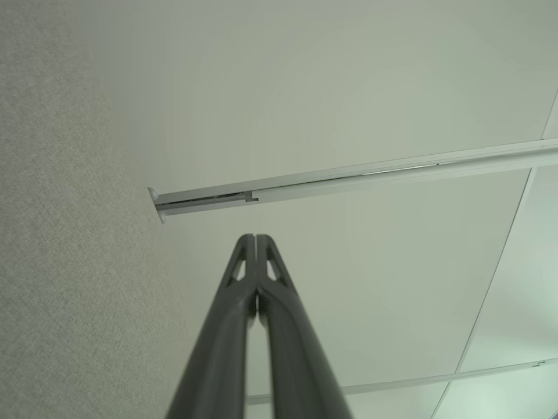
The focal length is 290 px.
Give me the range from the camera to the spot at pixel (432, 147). 753 mm.
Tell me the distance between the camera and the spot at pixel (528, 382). 1420 mm.
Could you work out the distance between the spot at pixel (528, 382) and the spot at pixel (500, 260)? 990 mm.
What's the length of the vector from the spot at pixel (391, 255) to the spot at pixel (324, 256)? 215 mm.
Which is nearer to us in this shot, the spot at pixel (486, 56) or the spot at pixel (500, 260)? The spot at pixel (486, 56).
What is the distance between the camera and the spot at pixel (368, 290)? 984 mm.
